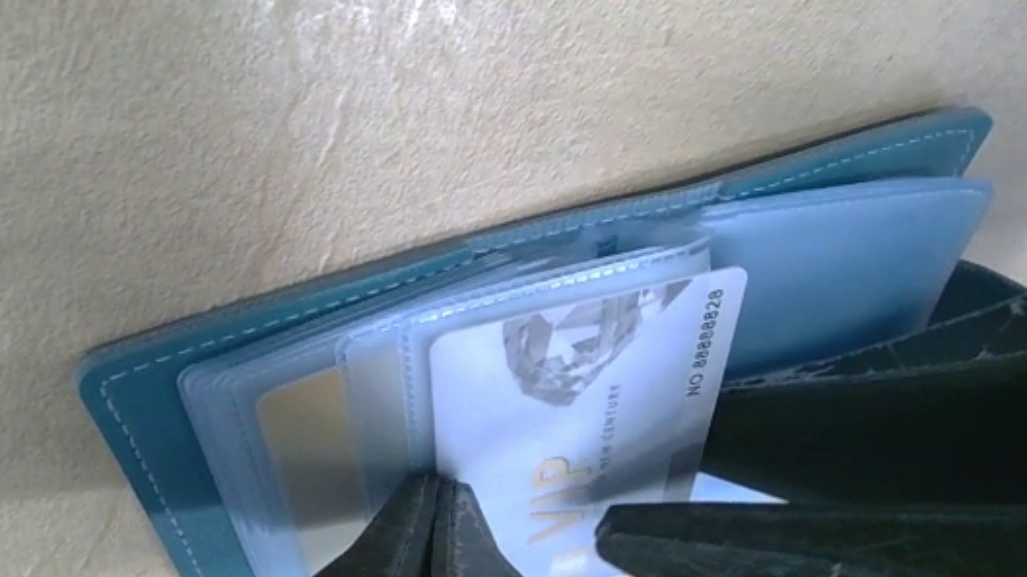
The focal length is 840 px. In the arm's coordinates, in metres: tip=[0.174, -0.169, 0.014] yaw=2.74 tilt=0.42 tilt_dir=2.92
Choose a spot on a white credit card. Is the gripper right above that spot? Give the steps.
White credit card: pixel (573, 383)
Where the gripper would land: (412, 446)
Gap right in the picture ≈ 0.027 m
Gap up in the picture ≈ 0.017 m
Picture right, in the arm's axes = (cos(yaw), sin(yaw)) = (cos(2.74), sin(2.74)) = (-0.920, 0.391)
Picture up, in the arm's axes = (-sin(yaw), cos(yaw)) = (-0.391, -0.920)
Move = gap right × picture right + gap up × picture up = 0.027 × (-0.920, 0.391) + 0.017 × (-0.391, -0.920) = (-0.031, -0.005) m
Goal = tip + move = (0.174, -0.169) + (-0.031, -0.005) = (0.143, -0.174) m
Distance to move = √((-0.031)² + (-0.005)²) = 0.031 m
Lined up (within 0.02 m)? 0.031 ≥ 0.02, so no
